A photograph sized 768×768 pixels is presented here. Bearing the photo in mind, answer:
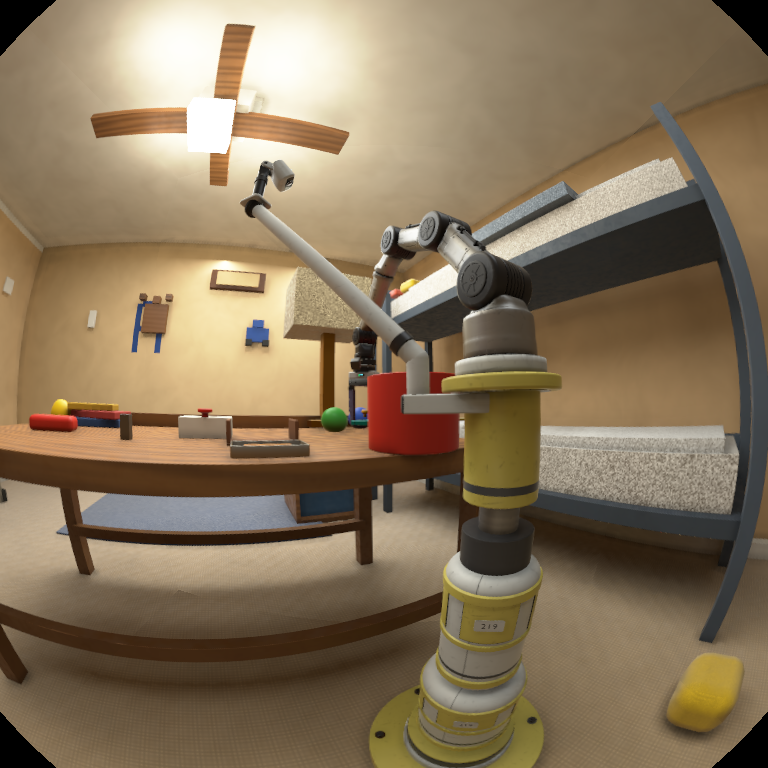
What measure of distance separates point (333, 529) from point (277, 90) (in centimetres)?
241.7

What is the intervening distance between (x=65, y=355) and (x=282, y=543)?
3004mm

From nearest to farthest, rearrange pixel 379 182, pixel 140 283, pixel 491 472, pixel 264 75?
pixel 491 472 → pixel 264 75 → pixel 379 182 → pixel 140 283

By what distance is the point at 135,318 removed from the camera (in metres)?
2.339

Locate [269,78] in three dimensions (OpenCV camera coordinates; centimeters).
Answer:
(-63.2, -168.6, 98.0)

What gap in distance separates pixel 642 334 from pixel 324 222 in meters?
2.774

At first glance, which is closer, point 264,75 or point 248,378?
point 264,75

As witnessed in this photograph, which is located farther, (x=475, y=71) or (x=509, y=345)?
(x=475, y=71)

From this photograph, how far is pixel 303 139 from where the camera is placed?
1324 mm

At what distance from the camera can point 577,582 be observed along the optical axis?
3.236 feet

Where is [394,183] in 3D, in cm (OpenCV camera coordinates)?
(8.4, -160.8, 207.5)

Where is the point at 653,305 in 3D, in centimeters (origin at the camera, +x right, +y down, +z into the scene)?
(156.3, -45.5, 123.3)

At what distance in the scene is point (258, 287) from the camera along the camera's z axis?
2918 mm

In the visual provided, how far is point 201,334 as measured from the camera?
8.802 ft

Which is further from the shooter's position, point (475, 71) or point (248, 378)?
point (248, 378)

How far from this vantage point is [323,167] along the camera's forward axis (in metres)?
1.848

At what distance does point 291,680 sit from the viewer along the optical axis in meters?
0.570

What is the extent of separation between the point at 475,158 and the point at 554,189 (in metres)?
1.021

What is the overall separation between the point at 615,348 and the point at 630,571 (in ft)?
4.197

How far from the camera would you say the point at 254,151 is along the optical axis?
5.143 feet

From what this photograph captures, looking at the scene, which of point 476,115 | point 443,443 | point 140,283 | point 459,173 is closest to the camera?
point 443,443

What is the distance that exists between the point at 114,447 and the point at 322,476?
0.488 metres

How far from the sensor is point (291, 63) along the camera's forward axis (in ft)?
2.968
